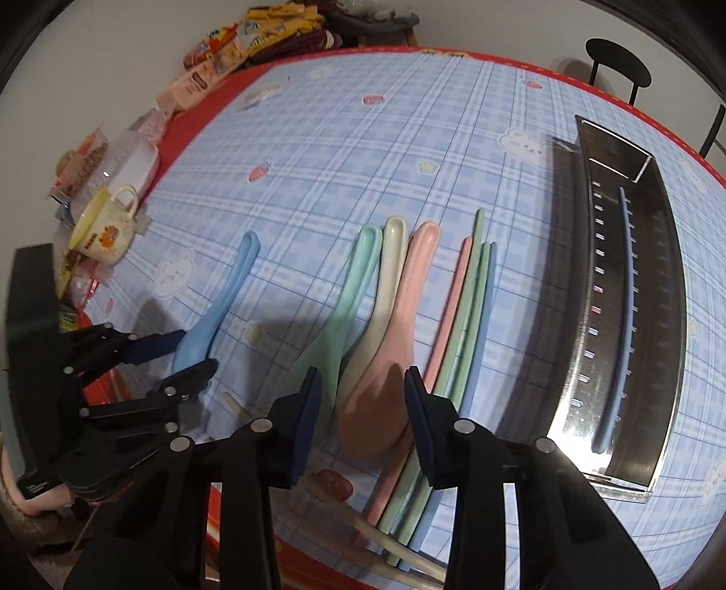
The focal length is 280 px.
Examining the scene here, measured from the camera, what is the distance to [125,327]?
0.780 ft

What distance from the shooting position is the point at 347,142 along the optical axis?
0.245 m

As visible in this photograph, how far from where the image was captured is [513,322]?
0.501ft

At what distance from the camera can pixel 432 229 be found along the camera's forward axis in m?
0.172

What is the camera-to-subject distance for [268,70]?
1.373ft

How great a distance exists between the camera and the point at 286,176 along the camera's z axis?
0.246 meters

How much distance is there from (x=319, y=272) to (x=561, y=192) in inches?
8.23

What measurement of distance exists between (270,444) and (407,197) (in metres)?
0.191

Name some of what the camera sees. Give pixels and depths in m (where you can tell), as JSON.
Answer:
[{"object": "blue chopstick", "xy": [629, 295]}, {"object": "pink spoon", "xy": [385, 363], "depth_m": 0.146}, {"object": "blue spoon", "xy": [226, 295], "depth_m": 0.203}, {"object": "beige spoon", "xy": [385, 282], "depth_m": 0.174}, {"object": "green spoon", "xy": [345, 309], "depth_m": 0.176}]

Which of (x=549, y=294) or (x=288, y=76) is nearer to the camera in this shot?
(x=549, y=294)

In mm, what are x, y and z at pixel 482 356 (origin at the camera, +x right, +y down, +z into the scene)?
(70, 31, 148)

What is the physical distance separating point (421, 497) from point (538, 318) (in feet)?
0.417

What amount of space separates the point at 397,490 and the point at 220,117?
0.562 metres

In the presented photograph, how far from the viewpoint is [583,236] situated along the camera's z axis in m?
0.132

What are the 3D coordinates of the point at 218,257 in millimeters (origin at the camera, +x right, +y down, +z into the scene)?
(-130, -41, 229)

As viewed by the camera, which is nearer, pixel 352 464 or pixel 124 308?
pixel 352 464

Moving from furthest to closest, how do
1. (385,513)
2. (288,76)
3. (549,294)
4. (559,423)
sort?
(288,76)
(549,294)
(385,513)
(559,423)

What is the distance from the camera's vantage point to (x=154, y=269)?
0.253 metres
